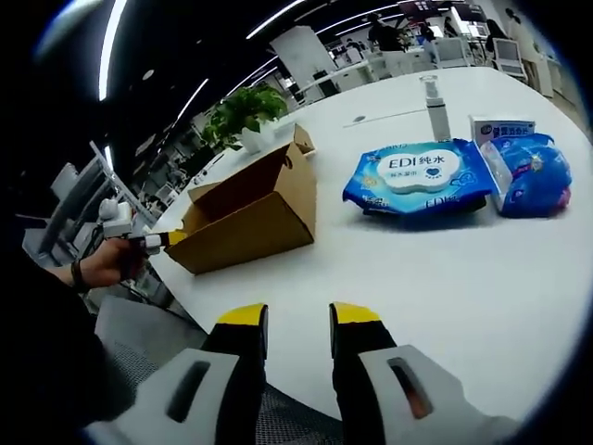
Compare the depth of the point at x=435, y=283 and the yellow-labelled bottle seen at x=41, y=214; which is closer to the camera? not in this picture
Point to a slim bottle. x=432, y=107
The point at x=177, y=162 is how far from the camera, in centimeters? 533.9
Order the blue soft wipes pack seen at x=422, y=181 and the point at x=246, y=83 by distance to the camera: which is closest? blue soft wipes pack seen at x=422, y=181
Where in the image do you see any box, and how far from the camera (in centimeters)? x=250, y=218, 23.9 centimeters
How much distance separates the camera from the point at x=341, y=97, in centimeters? 80.4
